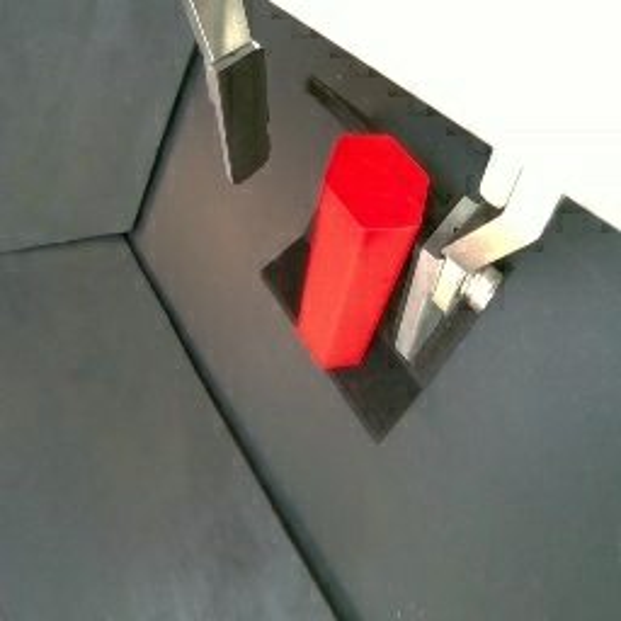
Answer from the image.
Out of the spot at pixel (452, 190) and the spot at pixel (207, 187), the one further from the camera is the spot at pixel (207, 187).
The Euclidean distance from the spot at pixel (69, 166) to the spot at pixel (595, 260) measures 17 in.
Of the two, the spot at pixel (90, 243) and the spot at pixel (71, 76), the farther is the spot at pixel (90, 243).
Relative to the camera, the spot at pixel (69, 166) is deeper than the spot at pixel (595, 260) by 7 in.
The distance between the camera and the spot at pixel (180, 90) comes out to 14 in.
The real-world distance between the spot at pixel (207, 187) and the spot at pixel (90, 243) is approximately 6 in.
